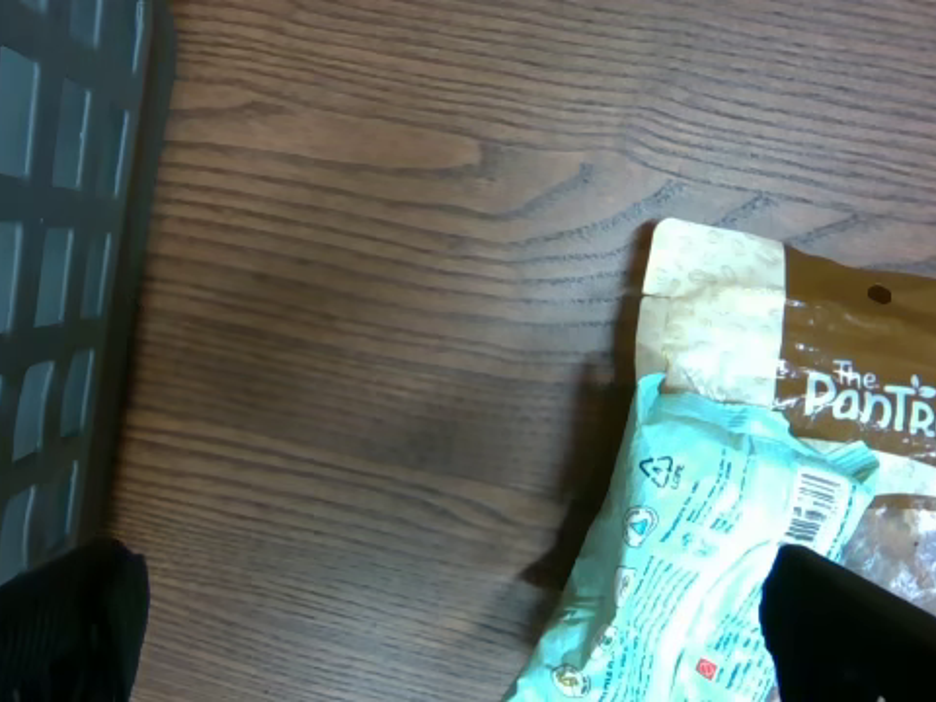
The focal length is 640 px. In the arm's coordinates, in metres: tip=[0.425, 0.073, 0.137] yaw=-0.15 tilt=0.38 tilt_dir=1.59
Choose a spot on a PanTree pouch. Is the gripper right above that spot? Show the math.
PanTree pouch: pixel (899, 361)
Spot straight below the gripper: (464, 411)
Error right in the image ≈ 0.137 m
Error up in the image ≈ 0.024 m
Image right, in the arm's axes = (cos(yaw), sin(yaw)) = (cos(-0.15), sin(-0.15)) = (0.989, -0.149)
Image up, in the arm's axes = (-sin(yaw), cos(yaw)) = (0.149, 0.989)
Move = error right * image right + error up * image up = 0.137 * (0.989, -0.149) + 0.024 * (0.149, 0.989) = (0.139, 0.003) m
Goal = tip + move = (0.425, 0.073) + (0.139, 0.003) = (0.564, 0.076) m
Distance to move = sqrt(0.139^2 + 0.003^2) = 0.139 m
Lined up (within 0.02 m)? 0.139 >= 0.02, so no
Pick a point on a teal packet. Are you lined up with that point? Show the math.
Teal packet: pixel (722, 494)
Spot straight below the gripper: (464, 411)
Error right in the image ≈ 0.076 m
Error up in the image ≈ -0.013 m
Image right, in the arm's axes = (cos(yaw), sin(yaw)) = (cos(-0.15), sin(-0.15)) = (0.989, -0.149)
Image up, in the arm's axes = (-sin(yaw), cos(yaw)) = (0.149, 0.989)
Move = error right * image right + error up * image up = 0.076 * (0.989, -0.149) + (-0.013) * (0.149, 0.989) = (0.073, -0.024) m
Goal = tip + move = (0.425, 0.073) + (0.073, -0.024) = (0.498, 0.049) m
Distance to move = sqrt(0.073^2 + (-0.024)^2) = 0.077 m
Lined up (within 0.02 m)? 0.077 >= 0.02, so no
